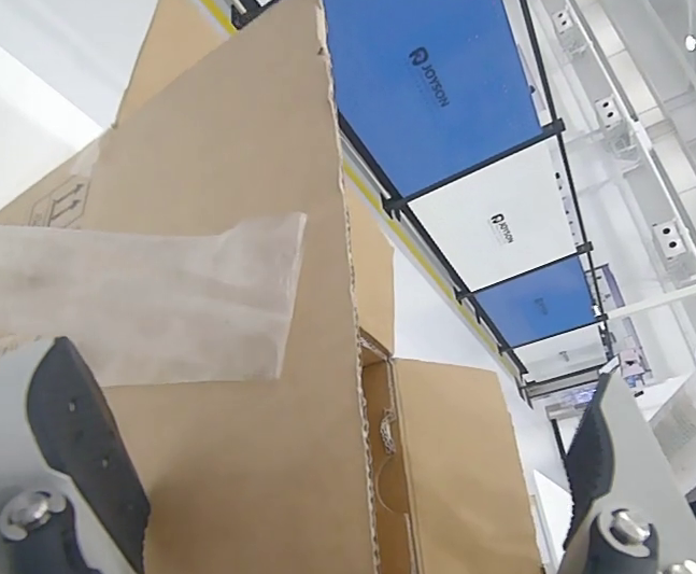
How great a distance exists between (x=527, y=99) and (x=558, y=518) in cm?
215.1

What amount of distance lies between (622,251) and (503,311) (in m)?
2.53

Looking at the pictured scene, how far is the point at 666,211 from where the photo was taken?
6158 millimetres

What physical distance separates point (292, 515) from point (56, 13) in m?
1.72

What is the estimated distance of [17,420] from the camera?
8.1 cm

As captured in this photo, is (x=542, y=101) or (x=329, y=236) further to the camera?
(x=542, y=101)

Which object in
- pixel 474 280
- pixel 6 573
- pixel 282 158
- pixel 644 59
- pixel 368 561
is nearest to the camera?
pixel 6 573

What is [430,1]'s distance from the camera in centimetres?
239.8

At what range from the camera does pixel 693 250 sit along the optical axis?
6026mm

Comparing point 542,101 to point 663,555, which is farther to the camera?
point 542,101

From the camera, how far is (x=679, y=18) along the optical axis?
624.5cm

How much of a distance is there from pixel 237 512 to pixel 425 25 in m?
2.71

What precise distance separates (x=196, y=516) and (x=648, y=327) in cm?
699.8

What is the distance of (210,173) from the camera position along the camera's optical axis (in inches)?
6.87

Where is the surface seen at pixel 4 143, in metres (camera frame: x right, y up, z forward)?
(-0.253, 0.106, 0.379)

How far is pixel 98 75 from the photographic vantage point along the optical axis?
148.6cm

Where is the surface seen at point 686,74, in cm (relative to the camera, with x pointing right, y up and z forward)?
(410.5, 257.3, 646.5)

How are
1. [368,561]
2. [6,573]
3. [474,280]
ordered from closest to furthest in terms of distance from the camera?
[6,573] < [368,561] < [474,280]

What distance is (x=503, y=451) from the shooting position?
0.46m

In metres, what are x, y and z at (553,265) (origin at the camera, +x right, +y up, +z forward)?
(1.595, 0.160, 4.058)

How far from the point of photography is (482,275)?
4.22 metres

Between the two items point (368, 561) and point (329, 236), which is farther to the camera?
point (329, 236)

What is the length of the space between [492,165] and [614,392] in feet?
10.85
